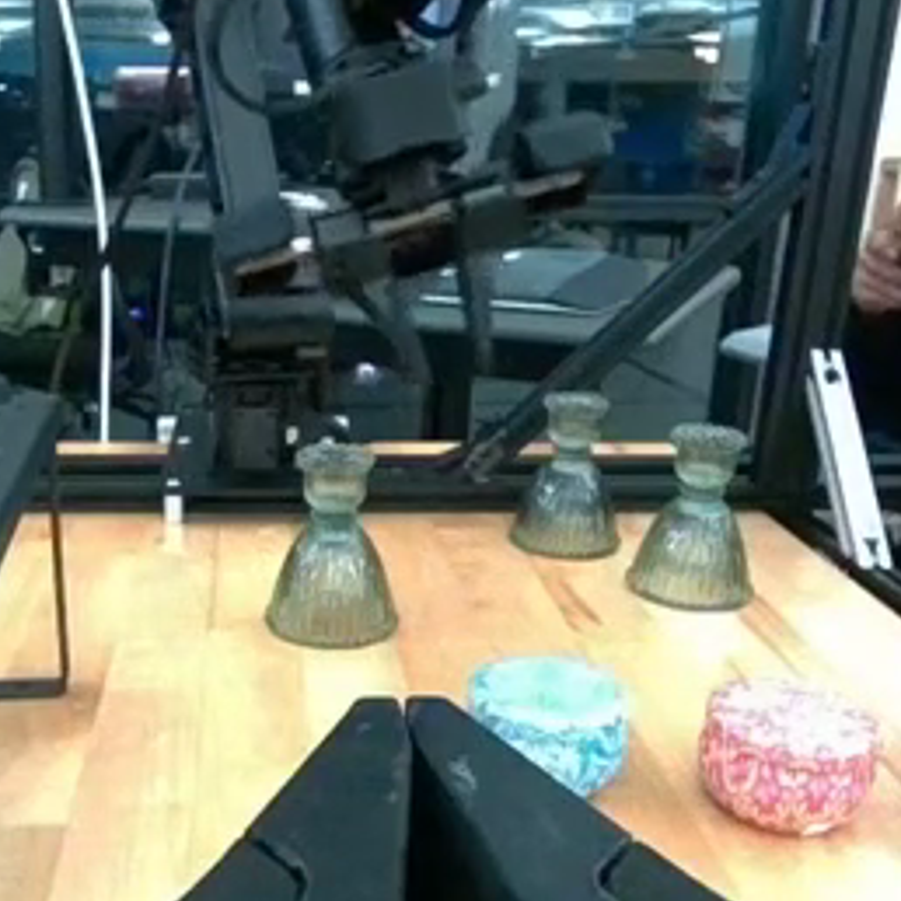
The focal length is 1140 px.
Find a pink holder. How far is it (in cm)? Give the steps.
Location: (787, 742)
Edge pixels: (769, 830), (804, 687)
Apparent size = √((804 − 769)² + (830 − 687)²) = 147 px
Actual size ≈ 5.8 cm
Distance from the camera = focal length × actual size ÷ apparent size = 1140 × 5.8 ÷ 147 = 45.0 cm
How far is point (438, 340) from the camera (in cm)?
110.0
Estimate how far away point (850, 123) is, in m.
0.688
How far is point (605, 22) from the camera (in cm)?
321.2
